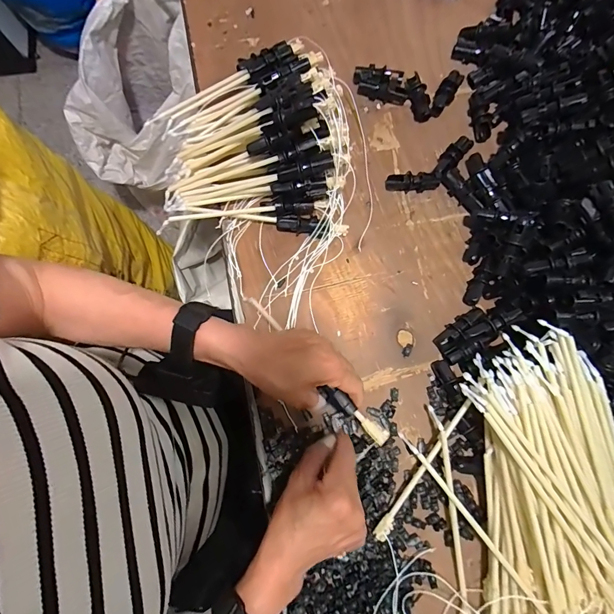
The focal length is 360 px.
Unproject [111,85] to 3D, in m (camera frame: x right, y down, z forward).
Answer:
(-0.397, -0.450, 0.727)

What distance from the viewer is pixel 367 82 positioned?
1.594 feet

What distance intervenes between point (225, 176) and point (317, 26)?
0.28 meters

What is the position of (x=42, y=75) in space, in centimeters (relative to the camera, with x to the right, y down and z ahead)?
(-93.1, -81.2, 125.8)

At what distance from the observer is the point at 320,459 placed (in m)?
0.33

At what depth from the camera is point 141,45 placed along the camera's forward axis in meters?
0.79

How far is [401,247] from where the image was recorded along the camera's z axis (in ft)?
1.51

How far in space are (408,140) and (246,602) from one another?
537 millimetres

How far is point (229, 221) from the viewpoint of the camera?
44.7 centimetres

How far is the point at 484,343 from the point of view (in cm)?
41.9

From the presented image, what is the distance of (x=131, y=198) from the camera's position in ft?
3.70

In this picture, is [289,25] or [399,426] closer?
[399,426]

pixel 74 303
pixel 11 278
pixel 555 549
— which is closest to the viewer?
pixel 11 278

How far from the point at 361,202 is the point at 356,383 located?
25.0 centimetres

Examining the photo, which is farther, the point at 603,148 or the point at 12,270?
the point at 603,148

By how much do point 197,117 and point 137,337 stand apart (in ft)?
1.00

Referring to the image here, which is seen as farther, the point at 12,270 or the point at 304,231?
the point at 304,231

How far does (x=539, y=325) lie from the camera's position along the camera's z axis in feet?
1.29

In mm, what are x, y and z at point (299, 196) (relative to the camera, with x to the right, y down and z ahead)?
(-9, -135, 438)

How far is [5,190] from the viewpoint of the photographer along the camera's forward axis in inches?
17.48

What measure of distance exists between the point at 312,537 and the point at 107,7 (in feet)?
2.92

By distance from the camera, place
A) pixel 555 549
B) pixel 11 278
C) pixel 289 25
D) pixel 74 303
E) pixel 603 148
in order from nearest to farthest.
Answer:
pixel 11 278 < pixel 74 303 < pixel 555 549 < pixel 603 148 < pixel 289 25

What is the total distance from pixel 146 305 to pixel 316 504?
8.58 inches
